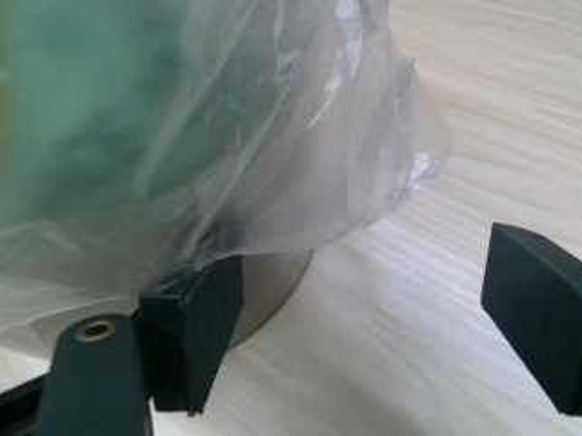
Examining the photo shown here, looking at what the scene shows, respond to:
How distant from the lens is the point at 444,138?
8.09 inches

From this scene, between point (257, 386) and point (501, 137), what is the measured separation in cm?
17.4

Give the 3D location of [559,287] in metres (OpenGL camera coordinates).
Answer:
(0.050, -0.013, -0.070)

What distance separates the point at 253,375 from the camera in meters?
0.152

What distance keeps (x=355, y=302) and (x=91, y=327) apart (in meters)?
0.113

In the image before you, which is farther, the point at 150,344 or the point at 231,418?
the point at 231,418

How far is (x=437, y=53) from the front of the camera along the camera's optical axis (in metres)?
0.253

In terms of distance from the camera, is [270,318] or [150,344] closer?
[150,344]

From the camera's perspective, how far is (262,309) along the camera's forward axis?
16.6cm

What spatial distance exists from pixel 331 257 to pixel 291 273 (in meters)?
0.019

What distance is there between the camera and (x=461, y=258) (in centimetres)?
16.8

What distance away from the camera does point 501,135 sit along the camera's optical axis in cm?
20.5

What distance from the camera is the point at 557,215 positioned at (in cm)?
17.3

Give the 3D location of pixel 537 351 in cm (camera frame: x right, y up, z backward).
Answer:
(5.1, -2.7, -7.7)

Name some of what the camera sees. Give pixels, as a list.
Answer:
- bag (304, 164)

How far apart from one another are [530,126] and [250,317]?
7.06 inches

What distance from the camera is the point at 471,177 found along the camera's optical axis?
7.55 inches

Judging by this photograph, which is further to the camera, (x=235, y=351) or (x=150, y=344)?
(x=235, y=351)
